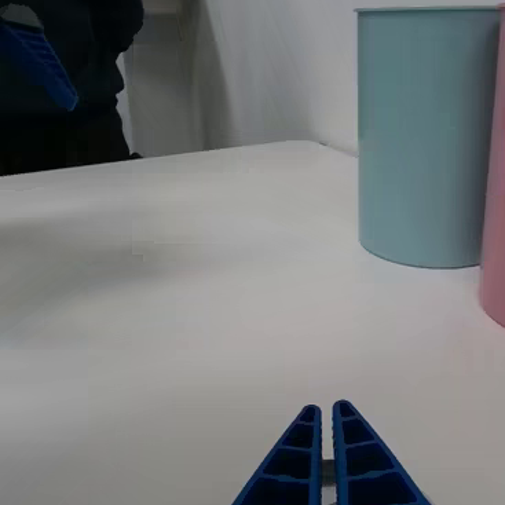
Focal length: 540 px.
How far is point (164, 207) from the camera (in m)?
0.681
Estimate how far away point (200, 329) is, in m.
0.408
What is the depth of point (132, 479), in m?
0.274
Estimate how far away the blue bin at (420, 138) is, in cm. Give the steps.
Actual size ≈ 21.6 cm
Opposite edges: (429, 8), (429, 267)
Apparent size = 267 − 8 = 259 px
Depth = focal length × actual size / apparent size = 540 × 21.6 / 259 = 45.0 cm
